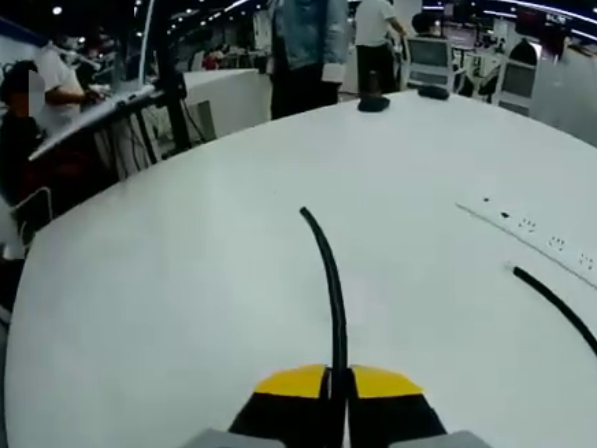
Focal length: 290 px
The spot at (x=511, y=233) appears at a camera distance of two hundred forty-five millimetres.
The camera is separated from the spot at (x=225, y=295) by two hundred thirty-nine millimetres.
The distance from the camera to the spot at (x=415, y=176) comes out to three hundred fifty-nine millimetres.
